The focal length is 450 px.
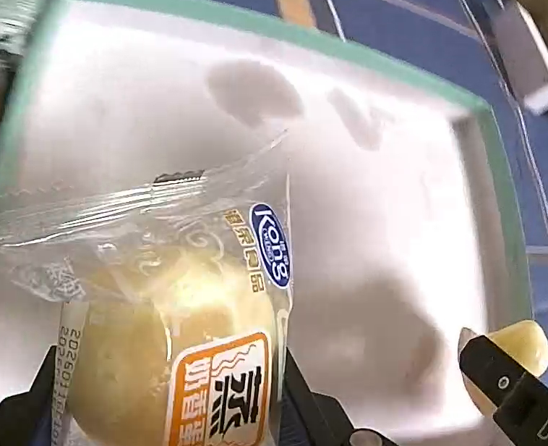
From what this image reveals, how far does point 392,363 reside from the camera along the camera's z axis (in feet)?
0.74

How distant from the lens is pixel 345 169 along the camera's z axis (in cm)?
25.6

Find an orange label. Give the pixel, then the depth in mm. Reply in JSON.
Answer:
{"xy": [217, 404], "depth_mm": 87}

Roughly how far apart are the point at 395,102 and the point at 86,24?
0.20 metres

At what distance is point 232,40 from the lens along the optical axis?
0.802 feet

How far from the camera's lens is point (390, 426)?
21.5cm

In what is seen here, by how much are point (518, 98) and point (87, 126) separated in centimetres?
40.0

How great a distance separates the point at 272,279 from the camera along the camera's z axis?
97 millimetres

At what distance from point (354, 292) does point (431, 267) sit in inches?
2.51

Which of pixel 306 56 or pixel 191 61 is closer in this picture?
pixel 191 61

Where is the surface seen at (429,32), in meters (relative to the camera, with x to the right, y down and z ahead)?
(0.149, -0.169, 0.362)

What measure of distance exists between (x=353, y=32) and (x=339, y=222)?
16.1cm

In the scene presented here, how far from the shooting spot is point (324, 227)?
0.24 m

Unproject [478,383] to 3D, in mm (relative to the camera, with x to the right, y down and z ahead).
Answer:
(91, 65, 168)

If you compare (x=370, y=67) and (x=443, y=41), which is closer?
(x=370, y=67)

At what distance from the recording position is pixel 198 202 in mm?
96

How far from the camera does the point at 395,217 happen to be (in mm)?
260

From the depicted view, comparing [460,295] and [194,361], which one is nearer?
[194,361]
